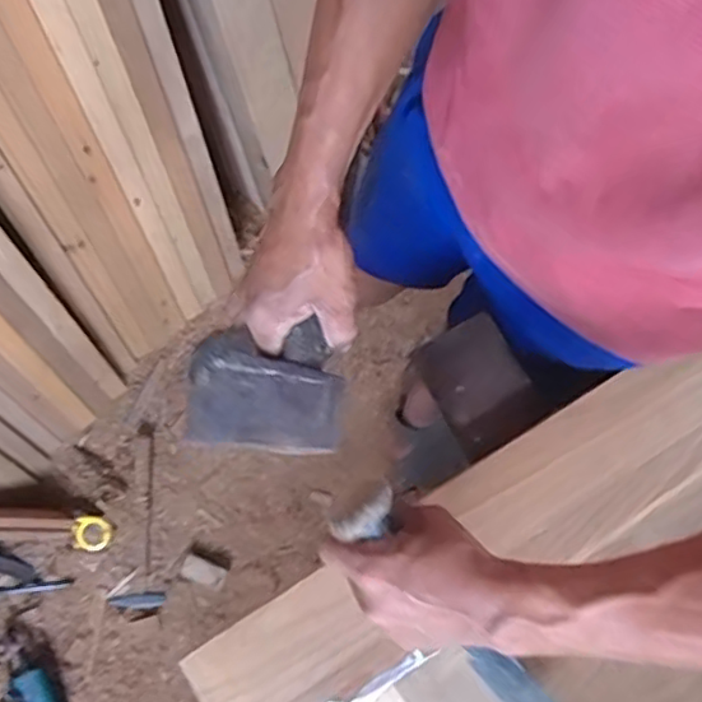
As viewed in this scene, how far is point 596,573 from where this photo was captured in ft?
1.44

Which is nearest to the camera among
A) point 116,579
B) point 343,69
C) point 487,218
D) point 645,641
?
point 645,641

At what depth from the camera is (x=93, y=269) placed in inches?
42.18

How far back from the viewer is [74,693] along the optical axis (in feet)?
3.62

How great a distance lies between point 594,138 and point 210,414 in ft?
1.04

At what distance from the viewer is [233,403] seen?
52.9cm

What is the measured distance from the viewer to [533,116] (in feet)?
1.25

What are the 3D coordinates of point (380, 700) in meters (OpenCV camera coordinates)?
(0.023, 0.276, 0.577)

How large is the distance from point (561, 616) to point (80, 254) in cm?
84.3

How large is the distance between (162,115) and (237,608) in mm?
787

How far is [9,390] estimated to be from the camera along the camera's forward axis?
1.03m

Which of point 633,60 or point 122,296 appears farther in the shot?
point 122,296

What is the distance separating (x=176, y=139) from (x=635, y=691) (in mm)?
865

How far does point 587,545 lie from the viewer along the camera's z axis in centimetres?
62.6

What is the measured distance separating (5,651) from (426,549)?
90.2 cm

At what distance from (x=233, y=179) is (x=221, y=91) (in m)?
0.18

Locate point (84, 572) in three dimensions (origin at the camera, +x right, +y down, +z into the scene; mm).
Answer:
(-434, 362, 1160)

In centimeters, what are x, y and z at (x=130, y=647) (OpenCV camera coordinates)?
(-35.5, 47.8, 114.8)

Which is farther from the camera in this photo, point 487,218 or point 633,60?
point 487,218

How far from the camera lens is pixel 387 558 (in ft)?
1.62

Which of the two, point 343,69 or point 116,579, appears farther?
point 116,579

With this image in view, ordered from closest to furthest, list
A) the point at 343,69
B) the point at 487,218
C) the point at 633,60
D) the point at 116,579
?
the point at 633,60 → the point at 343,69 → the point at 487,218 → the point at 116,579

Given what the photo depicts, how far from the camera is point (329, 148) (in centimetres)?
49.8
